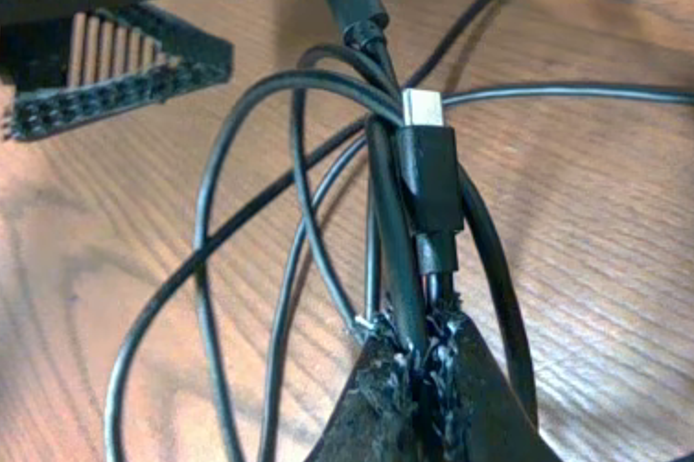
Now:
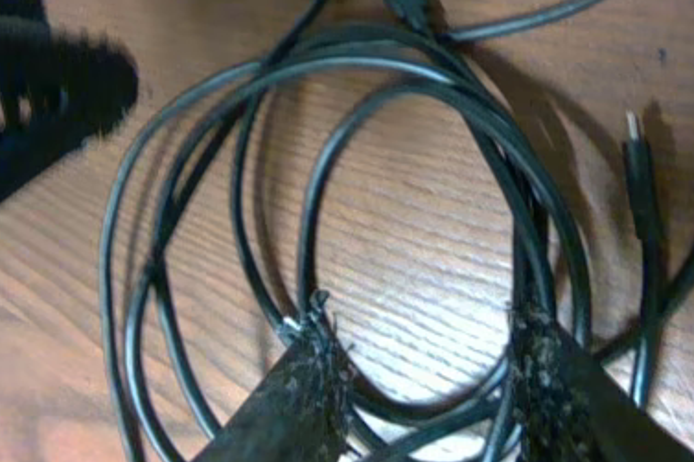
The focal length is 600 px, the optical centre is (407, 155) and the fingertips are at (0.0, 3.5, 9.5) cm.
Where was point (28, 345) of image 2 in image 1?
[178, 320]
